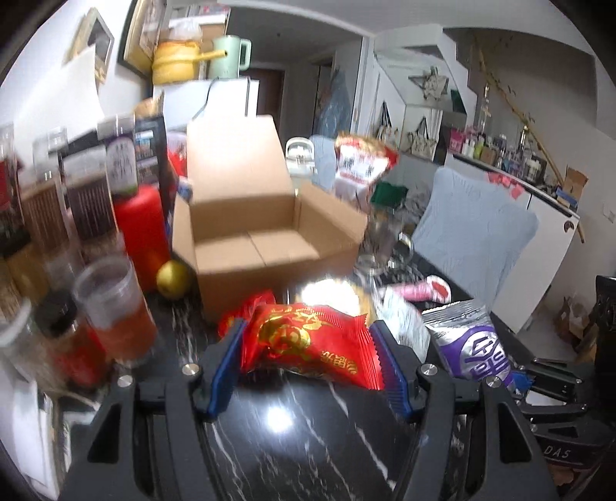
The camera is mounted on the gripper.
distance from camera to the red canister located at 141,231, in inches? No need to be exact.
11 in
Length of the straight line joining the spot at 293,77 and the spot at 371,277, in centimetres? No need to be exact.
392 cm
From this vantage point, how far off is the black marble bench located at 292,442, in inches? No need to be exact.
7 in
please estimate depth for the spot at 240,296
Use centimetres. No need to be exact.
29 cm
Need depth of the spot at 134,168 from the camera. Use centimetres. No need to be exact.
24 cm
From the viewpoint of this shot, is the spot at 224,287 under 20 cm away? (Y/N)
N
